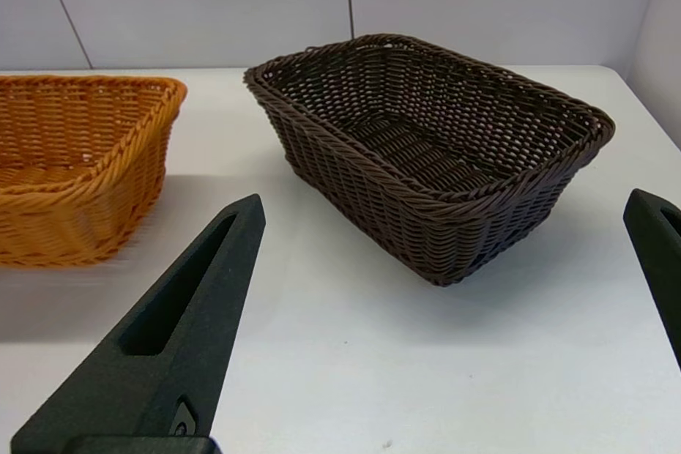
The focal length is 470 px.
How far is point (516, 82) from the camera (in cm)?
41.0
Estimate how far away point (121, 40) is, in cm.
66.3
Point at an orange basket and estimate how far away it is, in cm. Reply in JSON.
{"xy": [41, 159], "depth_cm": 47.1}
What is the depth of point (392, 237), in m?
0.35
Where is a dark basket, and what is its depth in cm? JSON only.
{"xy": [428, 137], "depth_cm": 49.9}
